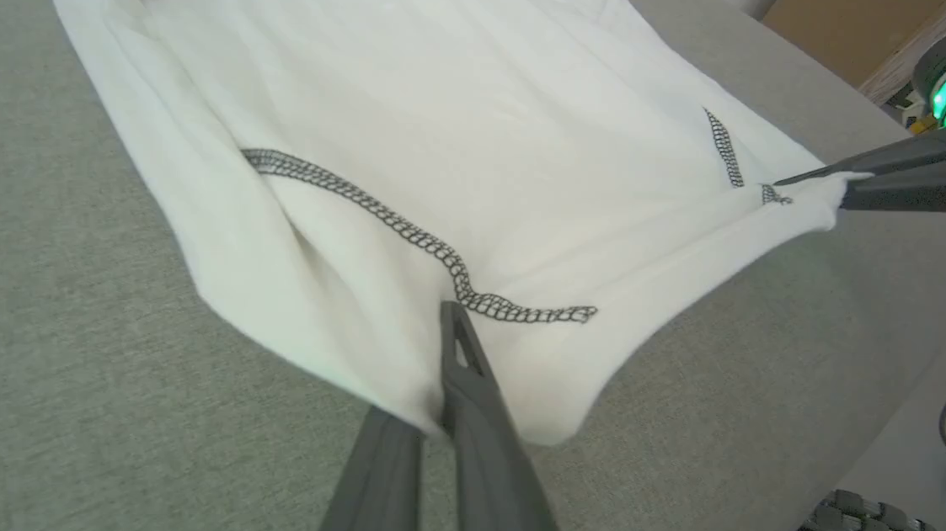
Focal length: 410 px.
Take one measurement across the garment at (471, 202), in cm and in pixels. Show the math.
Physical span ≈ 30.7 cm
Edges: (158, 202), (838, 202)
Apparent span = 838 − 158 = 680 px
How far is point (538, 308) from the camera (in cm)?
16.2
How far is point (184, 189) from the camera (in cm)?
15.8
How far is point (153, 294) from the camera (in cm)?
14.7
